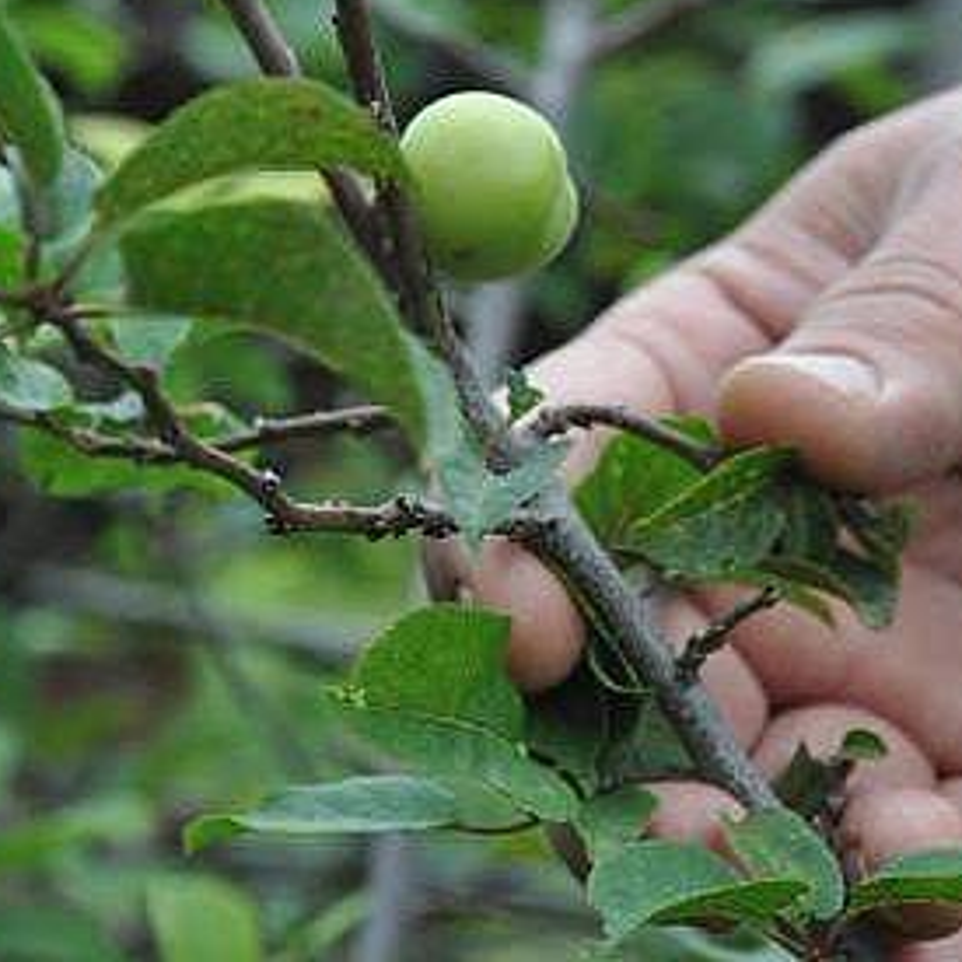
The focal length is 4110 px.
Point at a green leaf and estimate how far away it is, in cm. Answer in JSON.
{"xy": [250, 141], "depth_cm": 47.4}
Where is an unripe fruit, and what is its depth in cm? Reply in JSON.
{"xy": [487, 187], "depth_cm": 51.8}
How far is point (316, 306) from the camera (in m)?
0.455
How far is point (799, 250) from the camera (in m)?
0.726
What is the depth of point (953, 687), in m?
0.710
